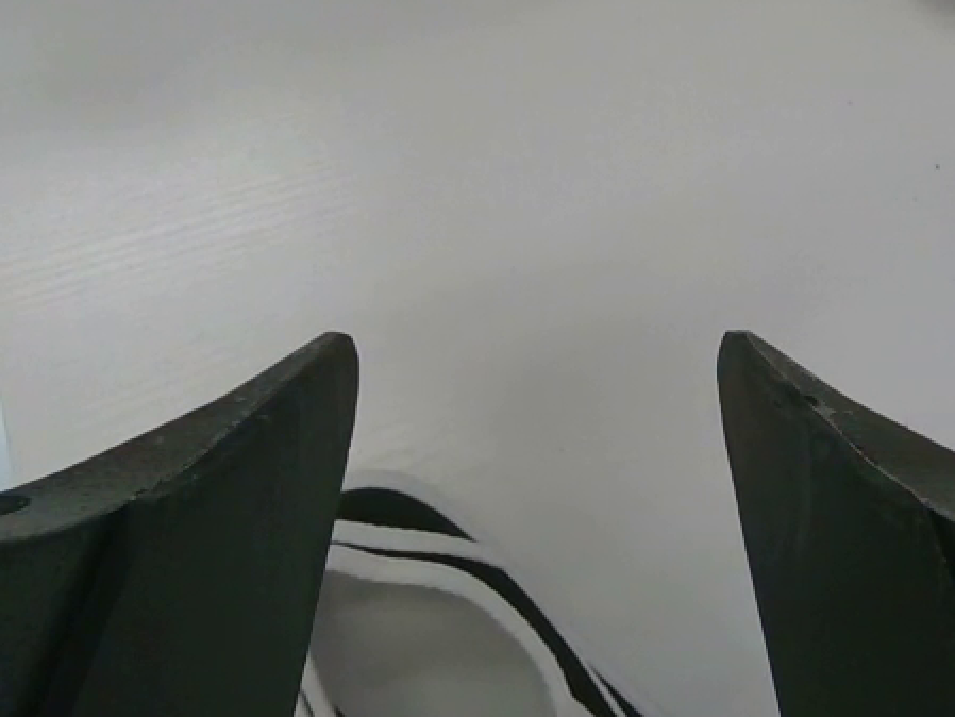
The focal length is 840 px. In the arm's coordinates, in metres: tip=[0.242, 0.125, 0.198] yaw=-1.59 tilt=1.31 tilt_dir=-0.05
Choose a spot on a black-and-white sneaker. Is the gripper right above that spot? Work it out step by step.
Black-and-white sneaker: at (434, 637)
Spot straight below the gripper: (469, 508)
Offset right in the picture ≈ -0.010 m
Offset up in the picture ≈ -0.045 m
Picture right, in the arm's axes = (cos(yaw), sin(yaw)) = (cos(-1.59), sin(-1.59)) = (-0.019, -1.000)
Picture up, in the arm's axes = (-sin(yaw), cos(yaw)) = (1.000, -0.019)
Move = offset right × picture right + offset up × picture up = -0.010 × (-0.019, -1.000) + (-0.045) × (1.000, -0.019) = (-0.045, 0.011) m
New position = tip + move = (0.242, 0.125) + (-0.045, 0.011) = (0.197, 0.136) m
Distance to move = √((-0.045)² + 0.011²) = 0.046 m
Lined up (within 0.02 m)? 0.046 ≥ 0.02, so no
